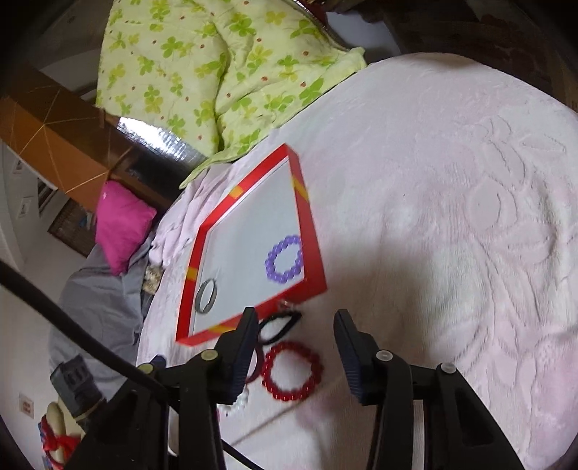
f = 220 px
the spot at pixel 374,185 observed depth (m): 0.215
the spot at pixel 329,422 distance from viewpoint (m): 0.130
deeper object, the spot at pixel 195,95 vs the spot at pixel 252,396: spot at pixel 195,95
